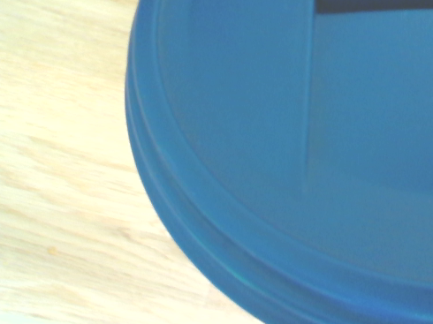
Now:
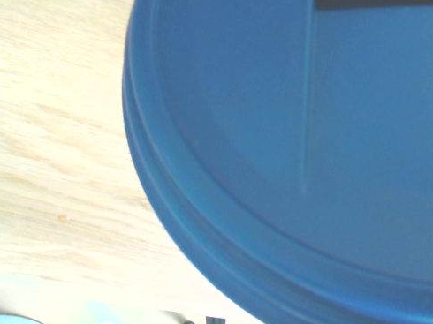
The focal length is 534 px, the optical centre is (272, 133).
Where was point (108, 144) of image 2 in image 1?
[91, 173]
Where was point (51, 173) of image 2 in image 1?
[40, 204]
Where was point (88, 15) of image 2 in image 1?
[72, 54]
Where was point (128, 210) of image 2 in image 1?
[112, 241]
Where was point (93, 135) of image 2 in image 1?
[77, 165]
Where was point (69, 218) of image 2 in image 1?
[57, 250]
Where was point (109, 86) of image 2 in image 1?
[91, 118]
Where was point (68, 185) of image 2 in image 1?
[56, 216]
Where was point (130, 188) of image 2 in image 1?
[113, 218]
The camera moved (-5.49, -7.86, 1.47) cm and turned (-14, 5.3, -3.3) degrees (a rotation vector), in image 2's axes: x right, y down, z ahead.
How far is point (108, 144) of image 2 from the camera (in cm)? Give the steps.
Match in image 1: (91, 173)
Lens distortion: small
With the camera's turn undone = (91, 173) rotated by (14, -5.3, 3.3) degrees = (32, 28)
Disparity in y = 28 - 144 = -116 px
Pixels from centre = 28 - 133 = -105 px
Depth = (focal length × move down - pixels from centre × move ahead) / disparity = (534 × (-7.86) - (-105) × 1.47) / (-116) = (-4197.24 - (-154.35)) / (-116) = -4042.89 / (-116) = 34.9 cm
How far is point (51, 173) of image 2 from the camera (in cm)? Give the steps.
Match in image 1: (40, 204)
Lens distortion: small
With the camera's turn undone = (40, 204) rotated by (14, -5.3, 3.3) degrees = (-22, 57)
Disparity in y = 57 - 173 = -116 px
Pixels from centre = 57 - 133 = -76 px
Depth = (focal length × move down - pixels from centre × move ahead) / disparity = (534 × (-7.86) - (-76) × 1.47) / (-116) = (-4197.24 - (-111.72)) / (-116) = -4085.52 / (-116) = 35.2 cm
